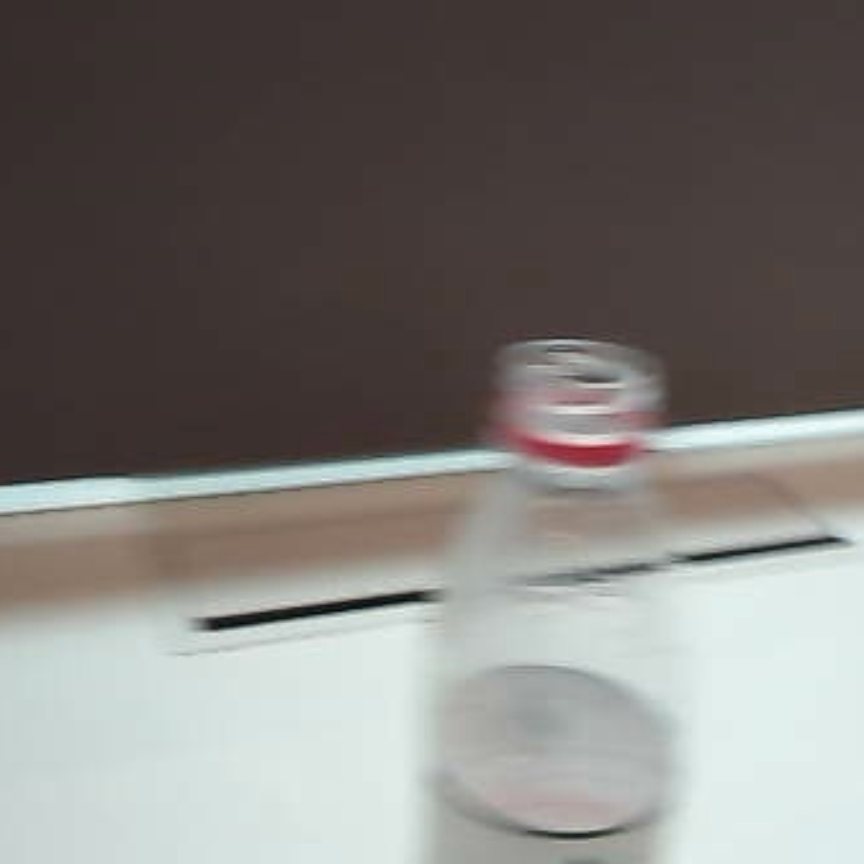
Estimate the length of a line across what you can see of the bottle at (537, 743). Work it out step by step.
Real size ≈ 5.3 cm
Edge pixels: (436, 741), (673, 748)
Size in the image = √((673 − 436)² + (748 − 741)²) = 237 px
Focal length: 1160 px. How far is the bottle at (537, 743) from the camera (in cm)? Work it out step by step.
Depth = focal length × real size / size in the image = 1160 × 5.3 / 237 = 25.9 cm
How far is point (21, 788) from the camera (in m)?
0.443
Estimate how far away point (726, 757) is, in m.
0.496
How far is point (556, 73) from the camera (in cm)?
60.2
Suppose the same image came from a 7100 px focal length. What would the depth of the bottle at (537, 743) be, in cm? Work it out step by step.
Depth = focal length × real size / size in the image = 7100 × 5.3 / 237 = 158.8 cm
